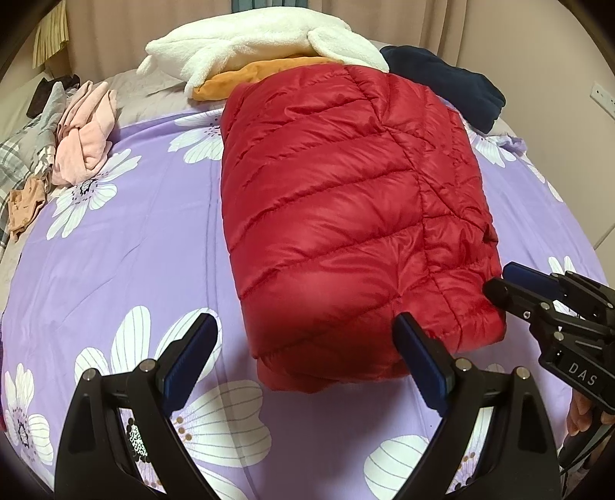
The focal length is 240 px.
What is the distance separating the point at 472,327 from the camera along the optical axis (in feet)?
0.364

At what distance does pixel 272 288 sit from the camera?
0.114 meters

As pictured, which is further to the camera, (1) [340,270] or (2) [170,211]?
(2) [170,211]

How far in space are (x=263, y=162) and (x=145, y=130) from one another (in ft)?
1.517

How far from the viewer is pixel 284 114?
0.146 meters

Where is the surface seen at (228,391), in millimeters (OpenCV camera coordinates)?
(-63, 111, 156)

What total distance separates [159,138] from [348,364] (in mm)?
534

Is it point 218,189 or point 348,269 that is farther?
point 218,189

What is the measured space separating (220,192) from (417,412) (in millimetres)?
325

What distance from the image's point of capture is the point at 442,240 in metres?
0.127

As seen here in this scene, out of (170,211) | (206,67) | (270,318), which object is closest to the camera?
(270,318)

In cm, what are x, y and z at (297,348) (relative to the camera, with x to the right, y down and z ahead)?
(-0.5, 4.8, 11.0)

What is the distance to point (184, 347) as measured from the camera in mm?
79

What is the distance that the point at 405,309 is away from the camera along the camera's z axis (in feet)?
0.379

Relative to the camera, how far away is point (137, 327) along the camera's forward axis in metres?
0.178

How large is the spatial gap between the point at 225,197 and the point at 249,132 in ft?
0.169

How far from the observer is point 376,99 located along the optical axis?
0.141 metres

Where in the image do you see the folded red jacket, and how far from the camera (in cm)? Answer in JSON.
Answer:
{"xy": [346, 215], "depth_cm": 12.0}
